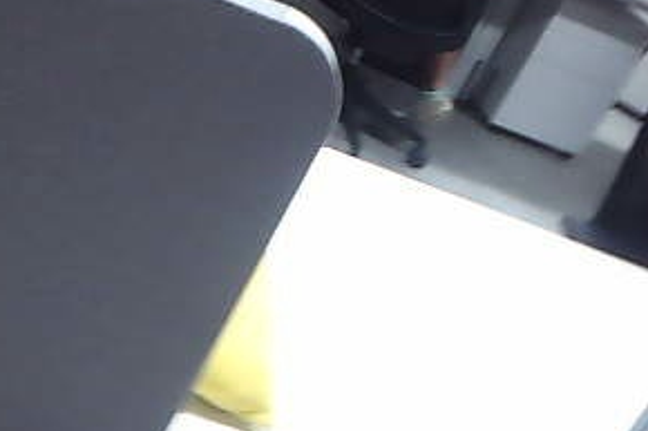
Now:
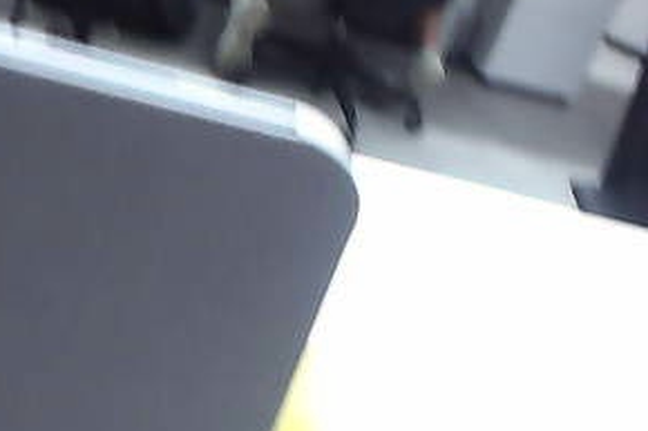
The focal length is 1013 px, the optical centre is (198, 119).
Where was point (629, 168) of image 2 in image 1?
[618, 211]
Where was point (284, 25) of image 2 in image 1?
hidden
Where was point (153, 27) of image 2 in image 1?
hidden
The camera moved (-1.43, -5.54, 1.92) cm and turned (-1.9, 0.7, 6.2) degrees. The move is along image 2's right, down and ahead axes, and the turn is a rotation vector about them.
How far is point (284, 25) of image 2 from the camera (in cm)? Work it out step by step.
Match in image 1: hidden, so can't triangulate
Estimated depth ≈ 352.2 cm
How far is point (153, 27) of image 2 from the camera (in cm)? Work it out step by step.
Match in image 1: hidden, so can't triangulate
Estimated depth ≈ 266.6 cm
